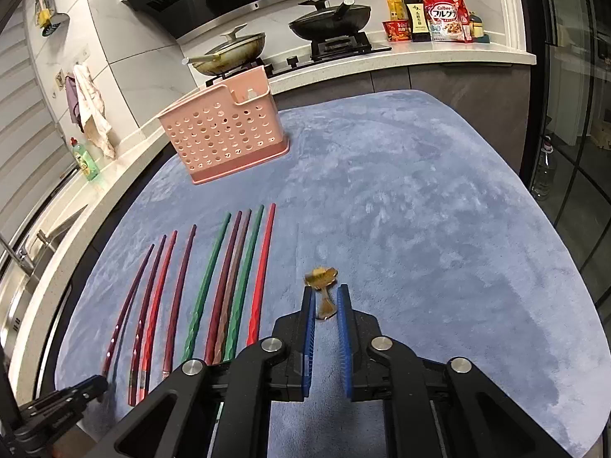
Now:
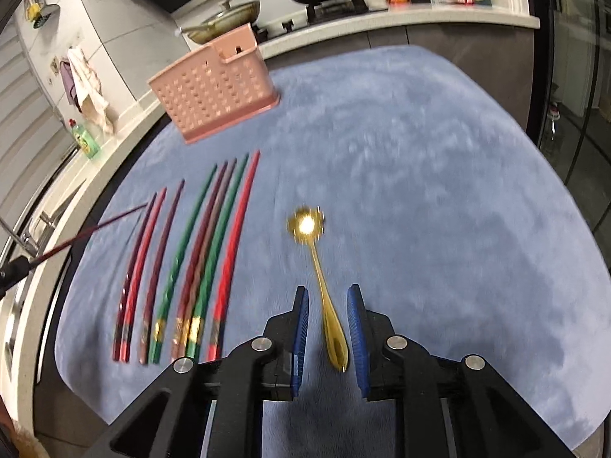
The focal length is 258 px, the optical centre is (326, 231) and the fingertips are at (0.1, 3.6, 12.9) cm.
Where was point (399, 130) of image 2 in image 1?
[412, 190]
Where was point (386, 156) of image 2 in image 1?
[402, 218]
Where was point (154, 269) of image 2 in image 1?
[171, 319]
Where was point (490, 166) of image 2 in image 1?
[497, 227]
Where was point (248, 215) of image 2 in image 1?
[269, 273]
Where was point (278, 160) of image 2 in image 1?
[295, 216]
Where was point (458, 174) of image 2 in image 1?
[468, 237]
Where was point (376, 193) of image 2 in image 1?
[395, 256]
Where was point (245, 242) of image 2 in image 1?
[269, 301]
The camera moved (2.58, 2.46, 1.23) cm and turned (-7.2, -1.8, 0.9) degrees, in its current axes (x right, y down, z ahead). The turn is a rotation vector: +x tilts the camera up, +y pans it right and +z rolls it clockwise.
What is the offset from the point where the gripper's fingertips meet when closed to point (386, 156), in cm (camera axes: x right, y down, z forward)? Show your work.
In image 1: (402, 218)
Lens distortion: too large to triangulate
Depth by eye ≈ 22.2 cm
Right of the camera ≈ 5.4 cm
Down from the camera ≈ -6.8 cm
Offset = (right, down, depth) - fingertips = (5.4, -6.8, 22.2) - (0.1, 3.6, 12.9) = (5.3, -10.4, 9.3) cm
Is that point where the fingertips would close? no
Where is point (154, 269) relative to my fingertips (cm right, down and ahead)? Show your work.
In image 1: (171, 319)
Lens distortion: too large to triangulate
Depth by eye ≈ 21.5 cm
Right of the camera ≈ -17.3 cm
Down from the camera ≈ 3.8 cm
Offset = (right, down, depth) - fingertips = (-17.3, 3.8, 21.5) - (0.1, 3.6, 12.9) = (-17.4, 0.2, 8.6) cm
Is that point where the fingertips would close? no
